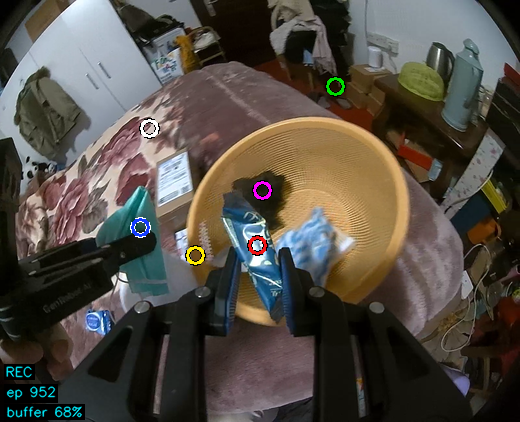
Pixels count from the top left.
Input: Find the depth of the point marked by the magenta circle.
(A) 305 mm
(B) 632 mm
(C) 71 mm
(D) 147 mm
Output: (A) 305 mm
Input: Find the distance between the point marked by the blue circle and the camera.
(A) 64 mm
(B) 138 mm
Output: (B) 138 mm
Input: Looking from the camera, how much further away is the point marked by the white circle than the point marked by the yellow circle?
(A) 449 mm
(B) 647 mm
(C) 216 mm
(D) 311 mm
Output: (A) 449 mm
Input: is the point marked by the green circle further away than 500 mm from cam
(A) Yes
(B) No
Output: (A) Yes
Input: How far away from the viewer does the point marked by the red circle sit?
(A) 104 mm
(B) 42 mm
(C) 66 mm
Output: (A) 104 mm
